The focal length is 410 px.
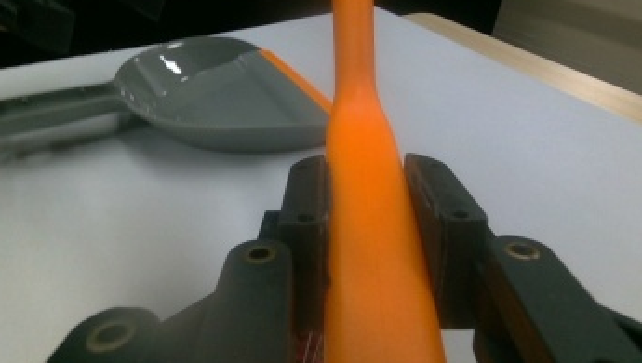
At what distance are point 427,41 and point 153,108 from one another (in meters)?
0.291

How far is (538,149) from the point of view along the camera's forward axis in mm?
276

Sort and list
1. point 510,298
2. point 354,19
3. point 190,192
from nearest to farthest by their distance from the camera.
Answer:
point 510,298
point 354,19
point 190,192

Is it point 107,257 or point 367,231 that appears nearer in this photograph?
point 367,231

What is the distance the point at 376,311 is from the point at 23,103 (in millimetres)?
288

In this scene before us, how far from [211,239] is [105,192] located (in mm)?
83

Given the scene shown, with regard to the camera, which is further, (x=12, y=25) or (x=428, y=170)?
(x=12, y=25)

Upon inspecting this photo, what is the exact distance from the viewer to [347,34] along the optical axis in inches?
4.54

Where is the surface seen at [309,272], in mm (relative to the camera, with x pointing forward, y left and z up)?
(77, 2, -17)

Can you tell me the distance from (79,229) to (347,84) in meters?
0.187

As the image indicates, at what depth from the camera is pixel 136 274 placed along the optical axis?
20.0 centimetres

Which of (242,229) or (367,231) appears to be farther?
(242,229)

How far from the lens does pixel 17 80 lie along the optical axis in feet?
1.208

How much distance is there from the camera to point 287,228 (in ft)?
0.248

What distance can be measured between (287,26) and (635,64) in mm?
1180

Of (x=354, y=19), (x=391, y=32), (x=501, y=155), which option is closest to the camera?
(x=354, y=19)

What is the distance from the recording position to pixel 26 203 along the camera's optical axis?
24.1cm

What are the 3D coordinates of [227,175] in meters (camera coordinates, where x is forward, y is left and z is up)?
(0.259, 0.059, 0.004)

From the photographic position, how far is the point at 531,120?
12.05 inches

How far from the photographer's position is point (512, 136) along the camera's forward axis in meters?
0.289

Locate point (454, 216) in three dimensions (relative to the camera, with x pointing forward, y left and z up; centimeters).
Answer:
(7.6, -2.5, -0.7)

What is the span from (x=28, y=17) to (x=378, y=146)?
187mm

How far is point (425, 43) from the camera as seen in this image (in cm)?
43.0
